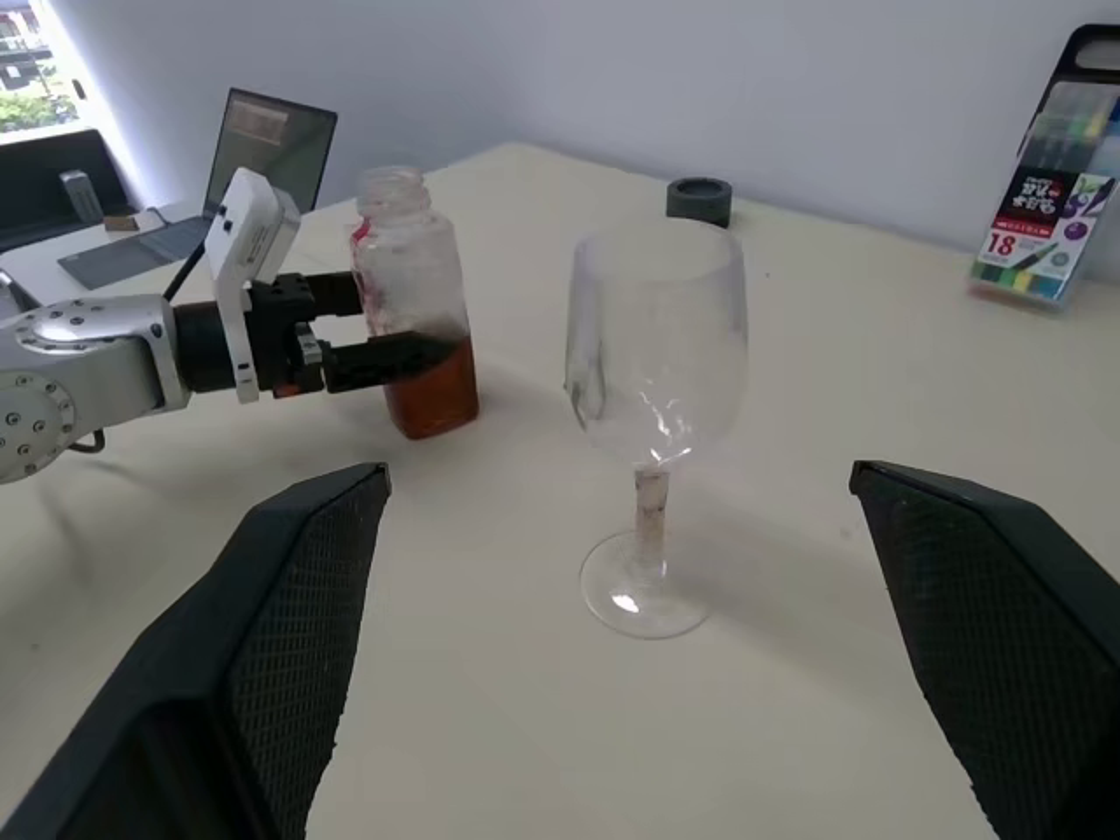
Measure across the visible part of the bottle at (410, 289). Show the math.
Physical size ~ 15.6 cm
Endpoints: (388, 168), (438, 433)
Size in the image = sqrt((438 - 388)**2 + (433 - 168)**2) = 270 px
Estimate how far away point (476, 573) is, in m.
0.340
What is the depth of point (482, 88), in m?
0.854
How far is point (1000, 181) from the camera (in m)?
0.564
